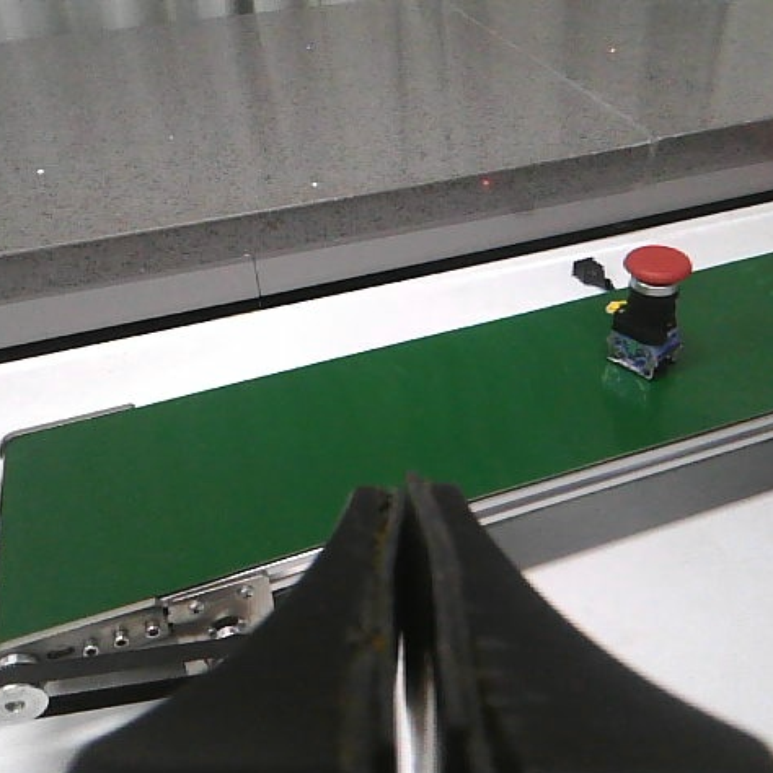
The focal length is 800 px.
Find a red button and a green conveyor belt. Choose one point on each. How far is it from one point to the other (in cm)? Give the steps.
Red button: pixel (656, 265), depth: about 46.9 cm
Green conveyor belt: pixel (139, 504), depth: about 43.7 cm
Difference across the image: about 31.9 cm
Depth difference = 46.9 - 43.7 = 3.2 cm
Total distance = sqrt(difference across the image^2 + depth difference^2) = sqrt(31.9^2 + 3.2^2) = 32.1 cm
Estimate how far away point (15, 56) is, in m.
1.027
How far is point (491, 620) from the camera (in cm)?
7.6
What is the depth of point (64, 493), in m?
0.445
